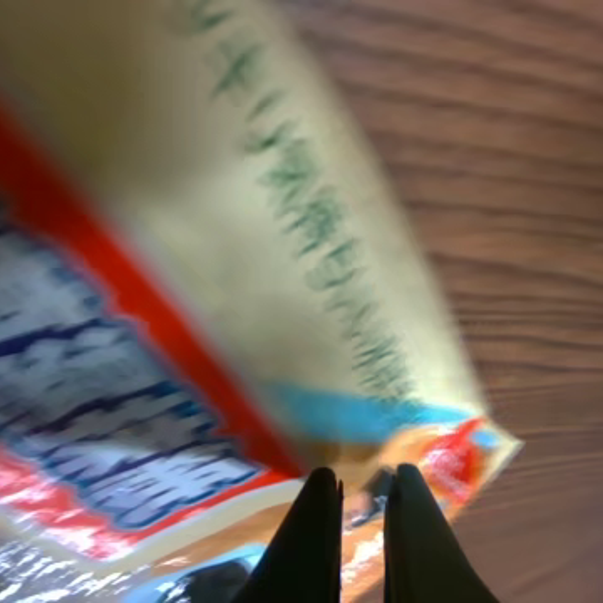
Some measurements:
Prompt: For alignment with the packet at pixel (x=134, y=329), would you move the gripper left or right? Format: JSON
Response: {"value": "left"}

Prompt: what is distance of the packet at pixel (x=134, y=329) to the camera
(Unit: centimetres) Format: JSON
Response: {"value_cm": 11}

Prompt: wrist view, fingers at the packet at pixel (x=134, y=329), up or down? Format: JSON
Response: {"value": "up"}

